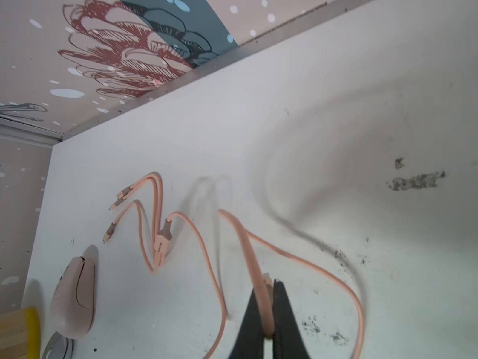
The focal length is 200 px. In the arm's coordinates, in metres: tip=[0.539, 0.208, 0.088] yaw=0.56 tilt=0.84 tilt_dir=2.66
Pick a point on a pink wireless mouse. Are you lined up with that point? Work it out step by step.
Pink wireless mouse: at (73, 302)
Where the gripper would land if it went straight down: (315, 268)
Error right in the picture ≈ -0.358 m
Error up in the picture ≈ -0.072 m
Picture right, in the arm's axes = (cos(yaw), sin(yaw)) = (cos(0.56), sin(0.56)) = (0.847, 0.531)
Picture up, in the arm's axes = (-sin(yaw), cos(yaw)) = (-0.531, 0.847)
Move = error right × picture right + error up × picture up = -0.358 × (0.847, 0.531) + (-0.072) × (-0.531, 0.847) = (-0.265, -0.251) m
New position = tip + move = (0.539, 0.208) + (-0.265, -0.251) = (0.274, -0.043) m
Length of the move = √((-0.265)² + (-0.251)²) = 0.365 m
Lined up (within 0.02 m)? 0.365 ≥ 0.02, so no
